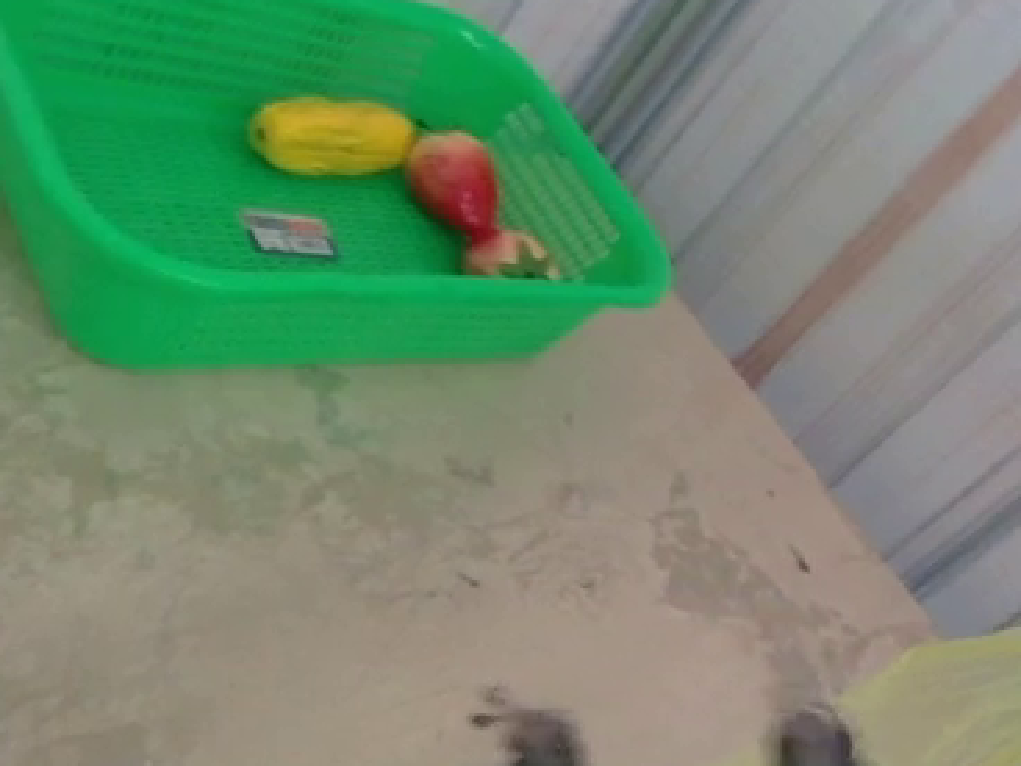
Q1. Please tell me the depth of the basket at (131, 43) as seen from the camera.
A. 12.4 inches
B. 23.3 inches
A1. B.

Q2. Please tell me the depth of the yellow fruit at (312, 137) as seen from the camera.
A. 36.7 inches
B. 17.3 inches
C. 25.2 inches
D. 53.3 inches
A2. C.

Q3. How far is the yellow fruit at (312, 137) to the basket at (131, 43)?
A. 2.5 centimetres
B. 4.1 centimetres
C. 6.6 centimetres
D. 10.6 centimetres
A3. D.

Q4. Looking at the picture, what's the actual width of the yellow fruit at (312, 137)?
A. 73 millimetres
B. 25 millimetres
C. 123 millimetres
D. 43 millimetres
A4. D.

